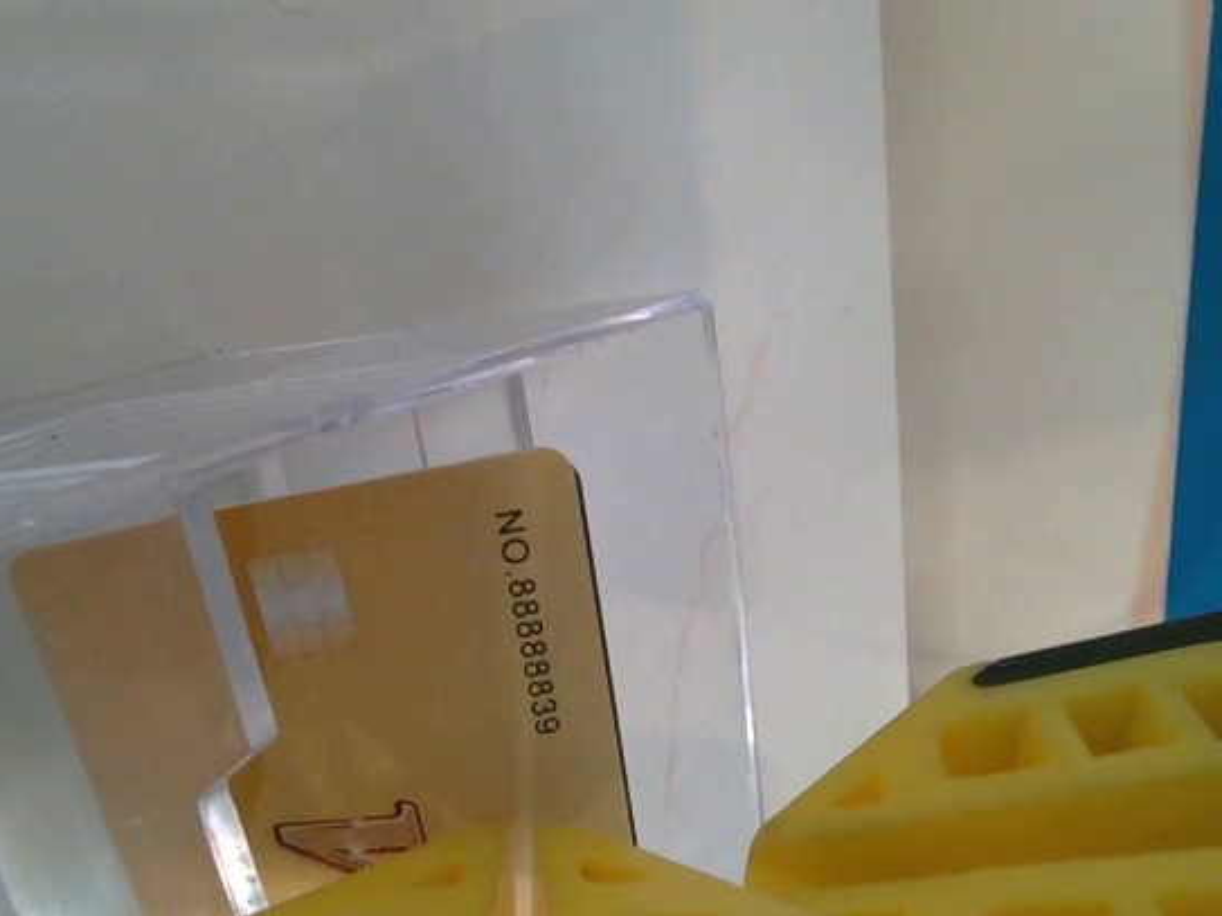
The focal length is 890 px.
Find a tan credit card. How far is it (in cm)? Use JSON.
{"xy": [424, 620], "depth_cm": 8.9}
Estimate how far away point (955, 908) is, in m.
0.079
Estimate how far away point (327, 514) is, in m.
0.085
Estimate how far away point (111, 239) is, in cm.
11.0
